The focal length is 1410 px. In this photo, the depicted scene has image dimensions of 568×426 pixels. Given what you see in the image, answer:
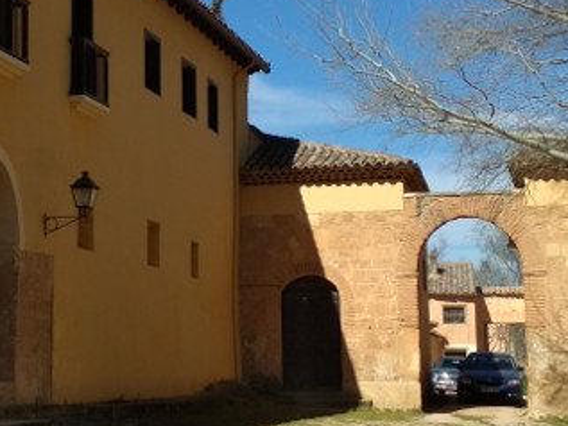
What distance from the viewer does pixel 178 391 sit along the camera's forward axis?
881 inches

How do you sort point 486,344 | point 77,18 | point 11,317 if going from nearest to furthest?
point 11,317 < point 77,18 < point 486,344

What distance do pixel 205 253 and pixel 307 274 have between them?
2.78 m

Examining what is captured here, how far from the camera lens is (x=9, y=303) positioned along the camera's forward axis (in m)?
16.1

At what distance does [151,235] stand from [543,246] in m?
7.65

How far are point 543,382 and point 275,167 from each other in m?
6.31

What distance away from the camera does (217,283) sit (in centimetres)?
2542

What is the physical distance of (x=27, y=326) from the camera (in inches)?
644

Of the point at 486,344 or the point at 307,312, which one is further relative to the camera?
the point at 486,344

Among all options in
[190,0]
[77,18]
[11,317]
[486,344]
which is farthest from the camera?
[486,344]

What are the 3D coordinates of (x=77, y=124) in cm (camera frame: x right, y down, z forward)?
(-273, -117, 1848)

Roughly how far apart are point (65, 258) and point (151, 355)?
12.4 feet

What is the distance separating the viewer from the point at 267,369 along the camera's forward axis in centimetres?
2644

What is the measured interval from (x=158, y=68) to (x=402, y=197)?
621 centimetres

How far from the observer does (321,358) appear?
87.5ft

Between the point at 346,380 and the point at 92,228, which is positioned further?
the point at 346,380

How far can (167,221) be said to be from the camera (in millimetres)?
22331

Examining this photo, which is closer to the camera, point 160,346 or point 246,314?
point 160,346

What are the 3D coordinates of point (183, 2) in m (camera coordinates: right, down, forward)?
(-1.67, -3.49, 23.23)

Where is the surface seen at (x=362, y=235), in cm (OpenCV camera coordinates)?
(144, 41, 2663)

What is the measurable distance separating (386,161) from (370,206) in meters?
0.95

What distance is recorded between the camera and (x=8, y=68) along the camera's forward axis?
15780mm

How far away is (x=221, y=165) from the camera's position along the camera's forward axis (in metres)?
26.0
